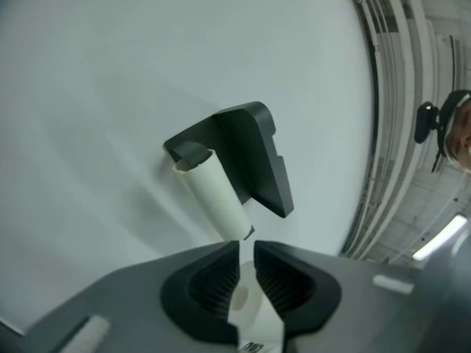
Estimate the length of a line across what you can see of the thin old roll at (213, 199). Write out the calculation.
True size ≈ 3.3 cm
Endpoints: (200, 206), (233, 189)
Size in the image = √((233 − 200)² + (206 − 189)²) = 37 px
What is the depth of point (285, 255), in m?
0.073
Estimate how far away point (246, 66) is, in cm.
17.4
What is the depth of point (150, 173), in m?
0.156
